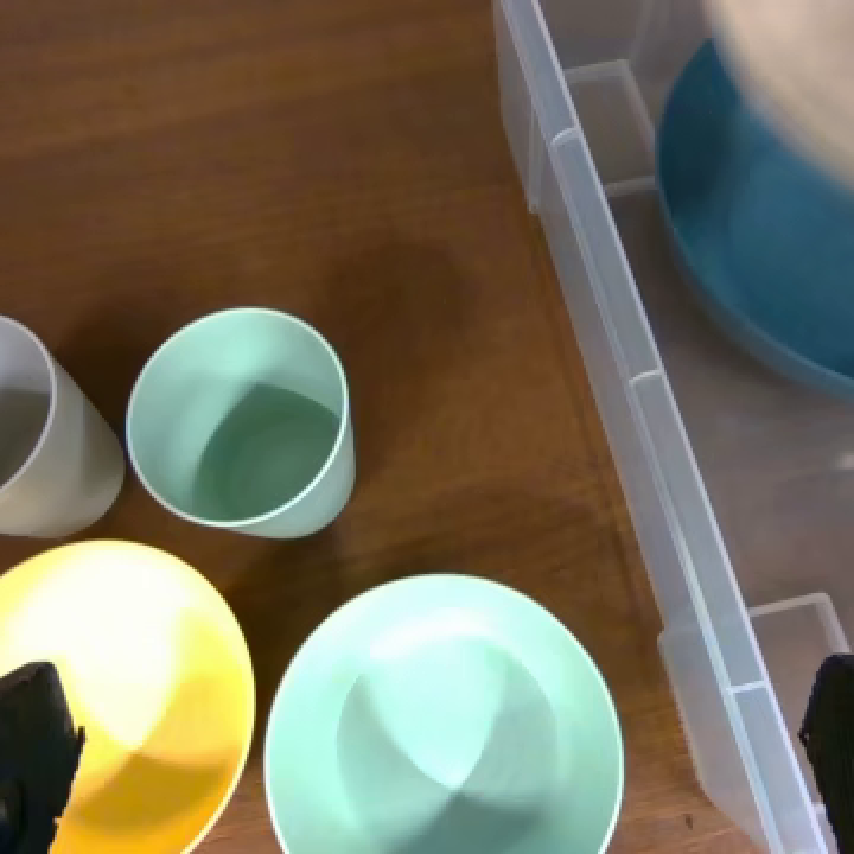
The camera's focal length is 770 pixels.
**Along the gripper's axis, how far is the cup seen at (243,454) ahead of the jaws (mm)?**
229 mm

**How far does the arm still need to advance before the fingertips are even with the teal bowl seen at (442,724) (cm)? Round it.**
15 cm

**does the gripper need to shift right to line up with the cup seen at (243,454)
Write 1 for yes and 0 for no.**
0

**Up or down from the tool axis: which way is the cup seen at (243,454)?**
down

